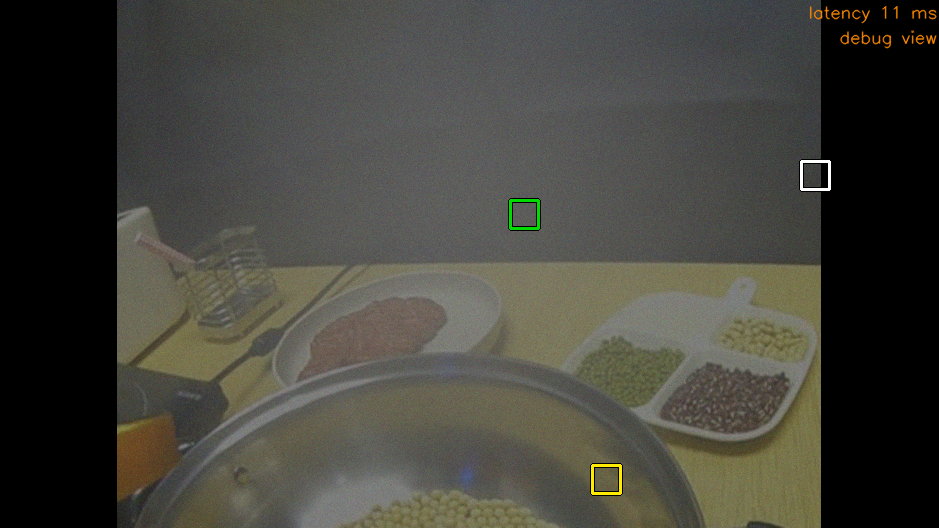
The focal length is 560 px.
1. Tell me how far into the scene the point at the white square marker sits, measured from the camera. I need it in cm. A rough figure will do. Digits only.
46
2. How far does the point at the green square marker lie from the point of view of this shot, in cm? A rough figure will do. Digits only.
63
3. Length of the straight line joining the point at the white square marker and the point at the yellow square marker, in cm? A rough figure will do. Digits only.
43
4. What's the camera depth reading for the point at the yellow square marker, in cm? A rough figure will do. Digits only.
23
